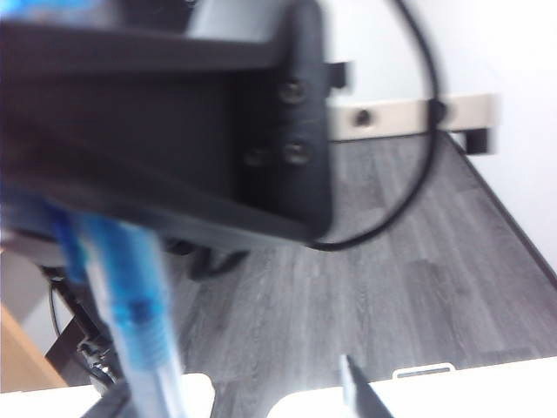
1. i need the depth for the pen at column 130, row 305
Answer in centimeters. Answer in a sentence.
Along the camera's viewing axis, the pen at column 130, row 305 is 6.9 centimeters out.
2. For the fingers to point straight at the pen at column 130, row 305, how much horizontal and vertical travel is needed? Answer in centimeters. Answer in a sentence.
In the plane normal to the approach direction, the tool must move to align with the pen at column 130, row 305 by 1.7 centimeters to the left and 3.1 centimeters up.
